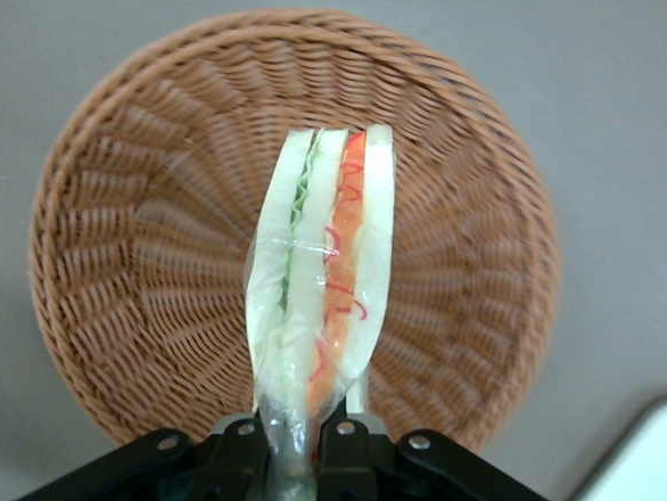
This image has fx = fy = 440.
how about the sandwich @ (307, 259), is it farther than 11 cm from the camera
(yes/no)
Yes.
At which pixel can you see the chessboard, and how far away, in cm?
Chessboard not visible.
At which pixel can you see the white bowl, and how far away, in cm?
Not found.
